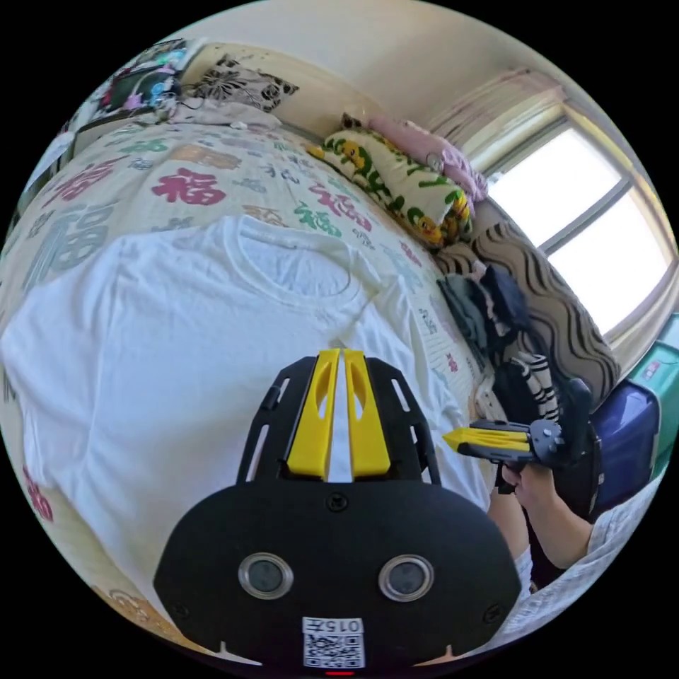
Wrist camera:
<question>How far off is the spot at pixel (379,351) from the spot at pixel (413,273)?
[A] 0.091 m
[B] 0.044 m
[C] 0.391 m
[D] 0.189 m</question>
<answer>[C] 0.391 m</answer>
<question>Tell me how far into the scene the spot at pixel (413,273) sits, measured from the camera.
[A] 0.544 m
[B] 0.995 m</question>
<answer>[A] 0.544 m</answer>
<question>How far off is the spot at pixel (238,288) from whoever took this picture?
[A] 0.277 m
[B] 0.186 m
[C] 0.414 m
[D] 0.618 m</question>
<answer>[B] 0.186 m</answer>
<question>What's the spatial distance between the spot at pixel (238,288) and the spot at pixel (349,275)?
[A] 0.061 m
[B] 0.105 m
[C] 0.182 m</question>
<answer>[C] 0.182 m</answer>
